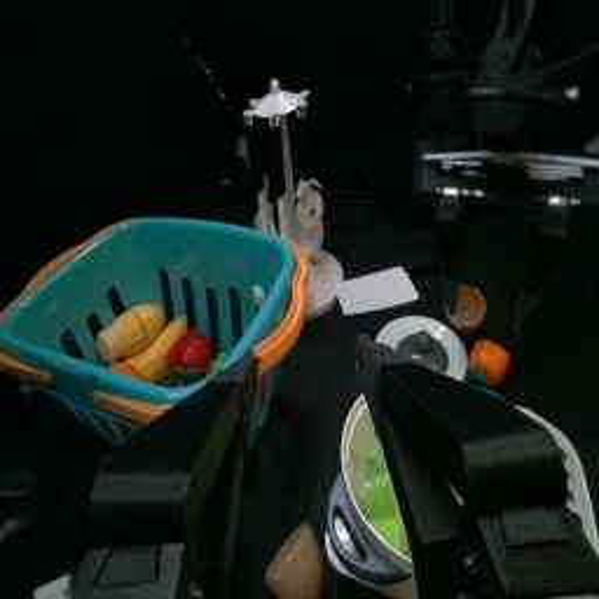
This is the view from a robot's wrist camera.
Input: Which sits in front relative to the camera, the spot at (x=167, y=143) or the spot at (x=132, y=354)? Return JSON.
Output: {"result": "spot at (x=132, y=354)"}
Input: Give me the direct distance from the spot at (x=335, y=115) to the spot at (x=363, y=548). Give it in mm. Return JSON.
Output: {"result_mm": 651}
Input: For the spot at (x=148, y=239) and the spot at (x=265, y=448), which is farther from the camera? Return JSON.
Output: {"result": "spot at (x=148, y=239)"}
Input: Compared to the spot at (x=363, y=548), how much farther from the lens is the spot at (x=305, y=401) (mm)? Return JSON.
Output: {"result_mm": 169}
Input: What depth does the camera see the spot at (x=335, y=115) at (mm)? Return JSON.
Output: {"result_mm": 732}
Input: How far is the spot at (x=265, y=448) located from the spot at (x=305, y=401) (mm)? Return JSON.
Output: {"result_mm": 55}
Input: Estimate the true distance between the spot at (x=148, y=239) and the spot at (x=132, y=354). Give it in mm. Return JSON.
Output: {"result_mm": 96}
